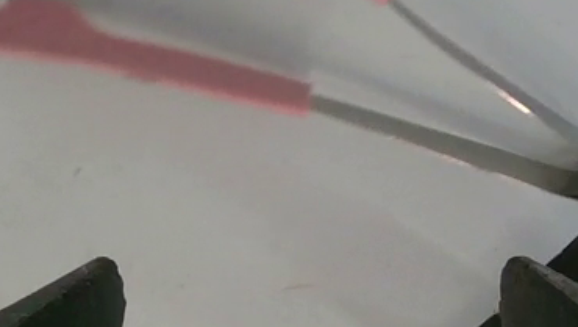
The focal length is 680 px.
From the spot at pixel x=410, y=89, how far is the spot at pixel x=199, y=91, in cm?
8.2 cm
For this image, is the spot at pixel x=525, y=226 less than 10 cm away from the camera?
No
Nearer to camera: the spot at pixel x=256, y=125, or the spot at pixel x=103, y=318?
The spot at pixel x=103, y=318
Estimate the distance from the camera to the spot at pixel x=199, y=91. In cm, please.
26.6 cm
